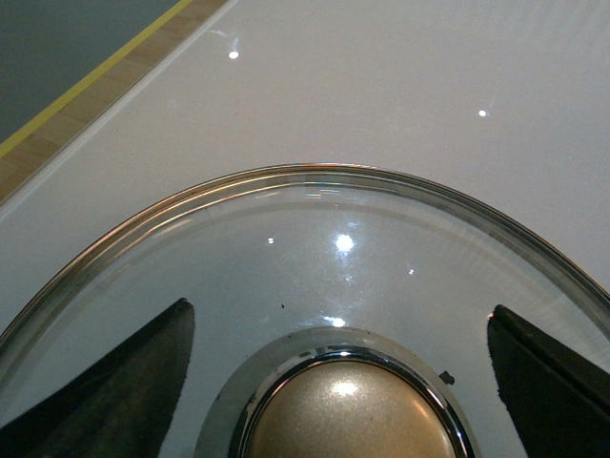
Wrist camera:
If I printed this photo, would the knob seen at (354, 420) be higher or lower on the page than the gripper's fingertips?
lower
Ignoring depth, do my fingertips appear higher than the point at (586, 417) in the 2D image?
yes
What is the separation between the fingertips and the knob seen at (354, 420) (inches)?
1.1 in
